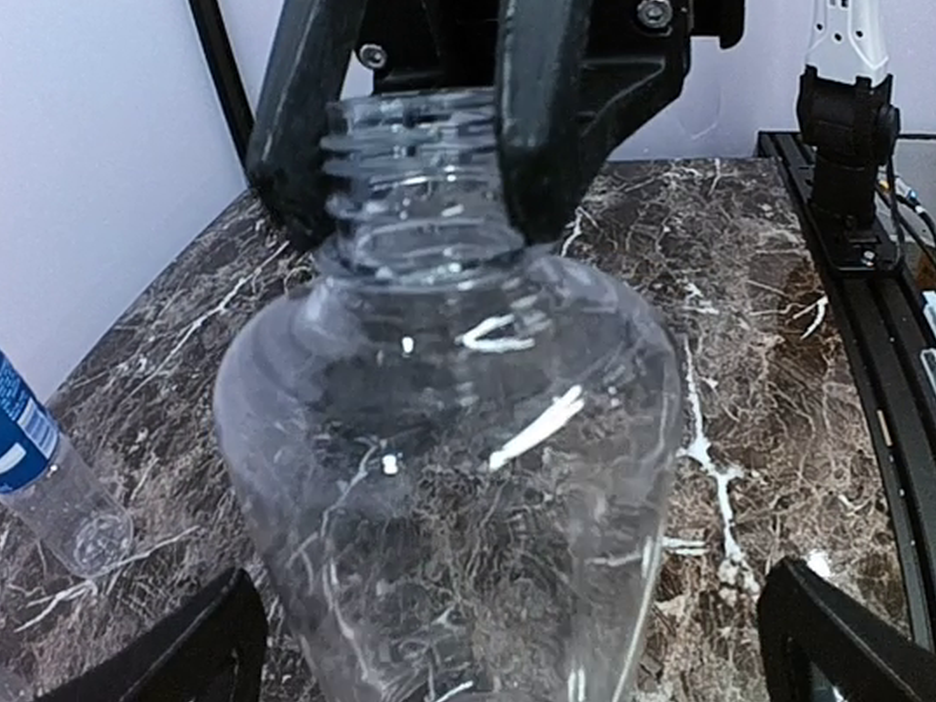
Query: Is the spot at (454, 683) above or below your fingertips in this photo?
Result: below
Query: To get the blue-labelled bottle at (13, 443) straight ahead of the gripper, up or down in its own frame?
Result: down
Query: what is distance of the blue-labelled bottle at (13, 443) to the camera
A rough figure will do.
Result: about 0.25 m
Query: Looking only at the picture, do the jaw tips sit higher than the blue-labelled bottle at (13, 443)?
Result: no
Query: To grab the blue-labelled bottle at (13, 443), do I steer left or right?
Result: left
